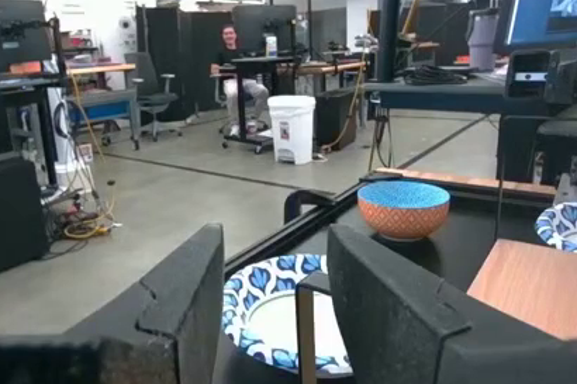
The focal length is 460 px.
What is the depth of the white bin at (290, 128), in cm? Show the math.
True size ≈ 36.1 cm
Edges: (272, 129), (313, 129)
Apparent size = 313 - 272 = 41 px
Distance = focal length · true size / apparent size = 460 · 36.1 / 41 = 405.0 cm
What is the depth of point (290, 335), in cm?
41.9
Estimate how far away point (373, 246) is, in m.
0.09
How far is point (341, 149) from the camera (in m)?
4.42
